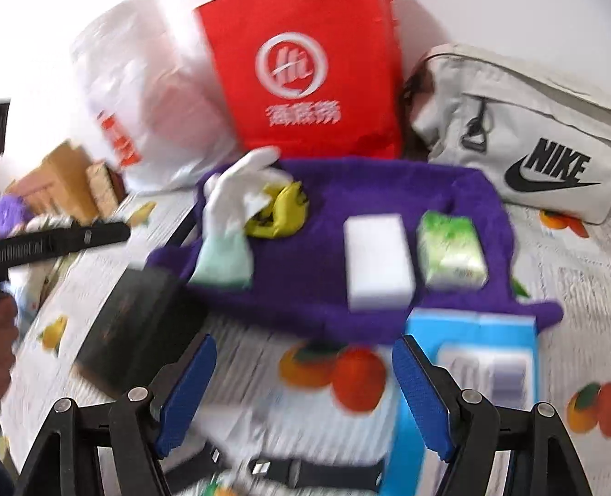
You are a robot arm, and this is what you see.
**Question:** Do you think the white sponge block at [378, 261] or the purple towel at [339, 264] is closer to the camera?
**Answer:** white sponge block

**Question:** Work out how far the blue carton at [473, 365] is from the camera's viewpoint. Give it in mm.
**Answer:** 126

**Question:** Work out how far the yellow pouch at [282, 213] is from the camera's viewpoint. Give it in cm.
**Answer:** 29.0

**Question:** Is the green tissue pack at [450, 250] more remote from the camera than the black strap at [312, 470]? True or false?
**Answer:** true

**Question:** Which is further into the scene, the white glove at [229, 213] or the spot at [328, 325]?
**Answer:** white glove at [229, 213]

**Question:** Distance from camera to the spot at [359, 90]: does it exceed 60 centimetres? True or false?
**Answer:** false

